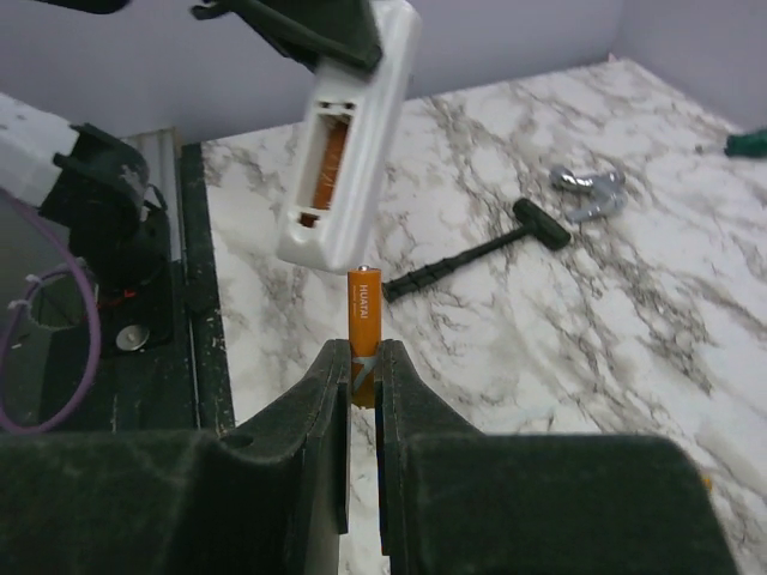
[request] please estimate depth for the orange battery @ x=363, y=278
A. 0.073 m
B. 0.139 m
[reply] B
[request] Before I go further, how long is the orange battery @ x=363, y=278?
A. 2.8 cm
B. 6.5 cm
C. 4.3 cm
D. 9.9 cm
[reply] C
